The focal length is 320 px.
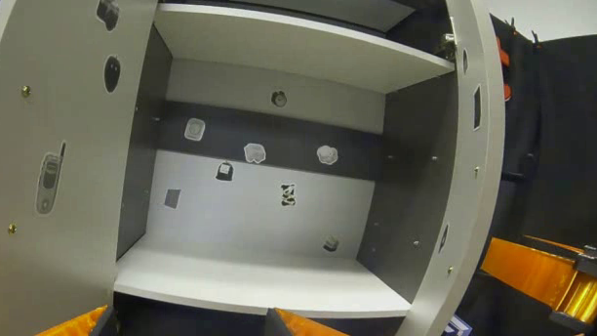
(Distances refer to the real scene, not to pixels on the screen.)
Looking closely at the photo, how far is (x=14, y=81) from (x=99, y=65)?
11.8 centimetres

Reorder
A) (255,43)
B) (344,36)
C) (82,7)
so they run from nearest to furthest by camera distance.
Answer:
(82,7) → (344,36) → (255,43)

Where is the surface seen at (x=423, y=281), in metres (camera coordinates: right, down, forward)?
(0.200, 0.181, 0.414)

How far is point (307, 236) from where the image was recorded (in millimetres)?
659

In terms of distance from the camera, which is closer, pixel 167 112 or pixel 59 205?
pixel 59 205

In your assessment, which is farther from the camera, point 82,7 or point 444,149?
point 444,149

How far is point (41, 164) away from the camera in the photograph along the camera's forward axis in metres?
0.154

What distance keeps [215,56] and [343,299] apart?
54.9 cm

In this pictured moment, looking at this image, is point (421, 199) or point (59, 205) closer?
point (59, 205)

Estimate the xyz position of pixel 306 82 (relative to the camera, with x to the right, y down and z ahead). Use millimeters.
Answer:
(26, -208, 660)

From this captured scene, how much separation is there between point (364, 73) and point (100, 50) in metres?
0.481

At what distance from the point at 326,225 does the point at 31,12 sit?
64.4 centimetres

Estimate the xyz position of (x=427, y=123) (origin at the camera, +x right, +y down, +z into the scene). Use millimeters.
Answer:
(238, -87, 524)

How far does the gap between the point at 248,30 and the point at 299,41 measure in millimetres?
83

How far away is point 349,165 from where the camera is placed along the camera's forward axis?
67.7cm

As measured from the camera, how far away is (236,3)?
2.004 ft

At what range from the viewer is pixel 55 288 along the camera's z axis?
0.178m

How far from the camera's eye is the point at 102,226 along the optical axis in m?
0.278

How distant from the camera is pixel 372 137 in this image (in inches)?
27.13

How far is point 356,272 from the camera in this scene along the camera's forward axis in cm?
59.6

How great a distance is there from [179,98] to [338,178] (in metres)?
0.390

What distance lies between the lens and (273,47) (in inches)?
19.52

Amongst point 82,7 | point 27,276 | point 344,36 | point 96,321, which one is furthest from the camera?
point 344,36
